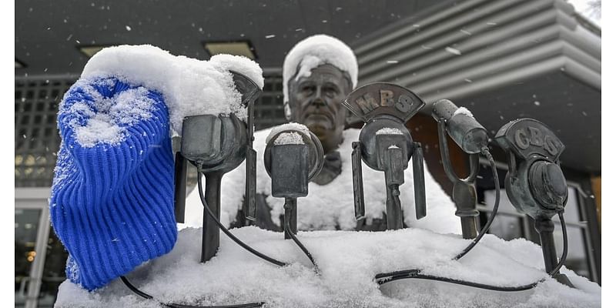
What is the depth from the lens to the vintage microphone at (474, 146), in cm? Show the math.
Opposite edges: (446, 99), (479, 235)
Actual span across the view ≈ 23.7 cm
Span in pixels = √((479 - 446)² + (235 - 99)²) = 140 px
Focal length ≈ 430 px
Distance from the camera = focal length × actual span / span in pixels = 430 × 23.7 / 140 = 72.8 cm
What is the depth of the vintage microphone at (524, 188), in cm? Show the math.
Opposite edges: (375, 279), (570, 280)
Actual span across the view ≈ 31.1 cm
Span in pixels = √((570 - 375)² + (280 - 279)²) = 195 px
Distance from the camera = focal length × actual span / span in pixels = 430 × 31.1 / 195 = 68.6 cm
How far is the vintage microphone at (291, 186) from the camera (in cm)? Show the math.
Opposite edges: (284, 124), (317, 271)
Actual span across the view ≈ 22.3 cm
Span in pixels = √((317 - 284)² + (271 - 124)²) = 151 px
Distance from the camera = focal length × actual span / span in pixels = 430 × 22.3 / 151 = 63.5 cm
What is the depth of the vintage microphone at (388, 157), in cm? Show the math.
Opposite edges: (384, 82), (387, 229)
Actual span across the view ≈ 24.3 cm
Span in pixels = √((387 - 384)² + (229 - 82)²) = 147 px
Distance from the camera = focal length × actual span / span in pixels = 430 × 24.3 / 147 = 71.1 cm
